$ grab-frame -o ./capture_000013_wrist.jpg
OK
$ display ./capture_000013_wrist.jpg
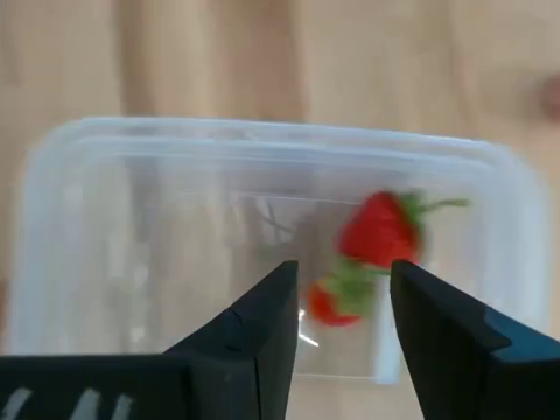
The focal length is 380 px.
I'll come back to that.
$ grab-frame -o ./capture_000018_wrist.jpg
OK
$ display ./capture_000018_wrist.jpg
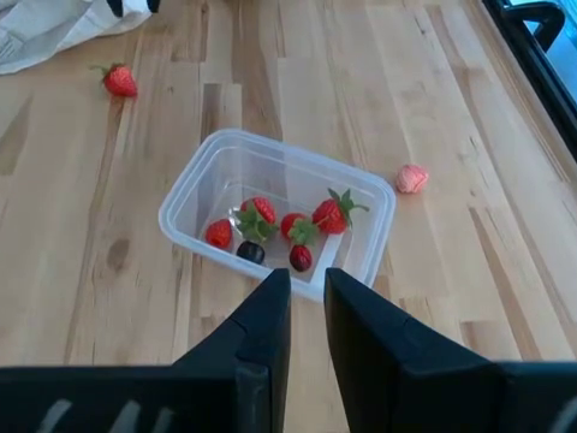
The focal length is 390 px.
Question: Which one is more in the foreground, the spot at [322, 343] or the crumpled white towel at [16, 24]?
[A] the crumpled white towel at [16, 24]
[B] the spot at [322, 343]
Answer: B

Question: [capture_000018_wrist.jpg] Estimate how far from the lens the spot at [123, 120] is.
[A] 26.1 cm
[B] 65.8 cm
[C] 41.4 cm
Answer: C

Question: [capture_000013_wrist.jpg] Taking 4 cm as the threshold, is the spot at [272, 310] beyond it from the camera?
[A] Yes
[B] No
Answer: A

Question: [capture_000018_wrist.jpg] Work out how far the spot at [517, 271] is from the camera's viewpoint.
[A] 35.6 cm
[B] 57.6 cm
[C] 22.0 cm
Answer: A

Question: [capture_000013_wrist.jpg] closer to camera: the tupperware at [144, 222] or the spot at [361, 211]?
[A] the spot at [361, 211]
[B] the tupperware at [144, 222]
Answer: A

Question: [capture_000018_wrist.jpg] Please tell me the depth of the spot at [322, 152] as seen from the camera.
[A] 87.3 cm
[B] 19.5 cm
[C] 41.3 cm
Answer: C

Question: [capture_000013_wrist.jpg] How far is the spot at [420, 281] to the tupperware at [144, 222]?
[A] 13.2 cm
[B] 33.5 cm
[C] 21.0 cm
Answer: A

